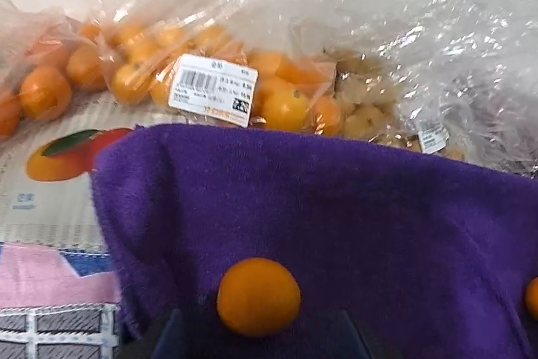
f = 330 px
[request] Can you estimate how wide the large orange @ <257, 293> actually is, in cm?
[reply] Maybe 3.5 centimetres.
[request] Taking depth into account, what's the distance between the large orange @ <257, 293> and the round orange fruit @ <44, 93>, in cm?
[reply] 19.3 centimetres or so.
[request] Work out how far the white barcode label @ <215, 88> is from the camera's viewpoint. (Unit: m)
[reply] About 0.192 metres.
